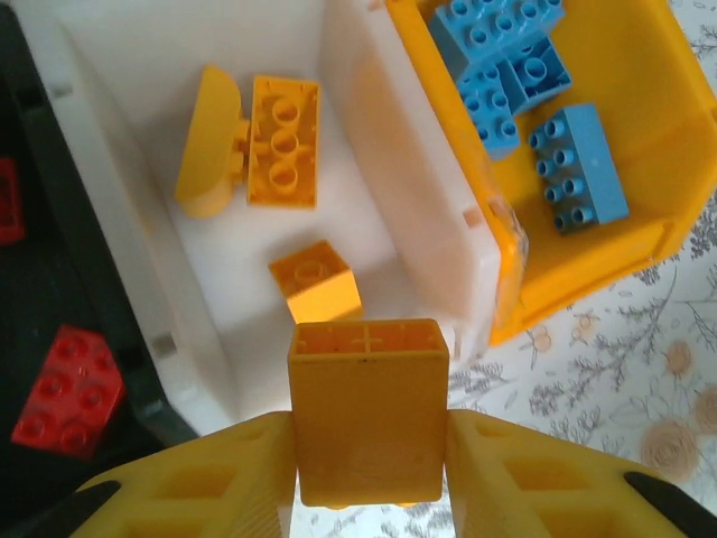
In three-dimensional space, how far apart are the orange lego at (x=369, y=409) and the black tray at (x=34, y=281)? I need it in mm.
Approx. 187 mm.
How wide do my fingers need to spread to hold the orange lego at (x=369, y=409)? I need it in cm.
Approx. 3.1 cm.
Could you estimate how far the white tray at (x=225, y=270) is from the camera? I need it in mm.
Approx. 213 mm.
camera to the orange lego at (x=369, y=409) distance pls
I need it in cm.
Approx. 8.7 cm.
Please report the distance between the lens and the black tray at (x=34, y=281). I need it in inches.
Approx. 7.7 in.
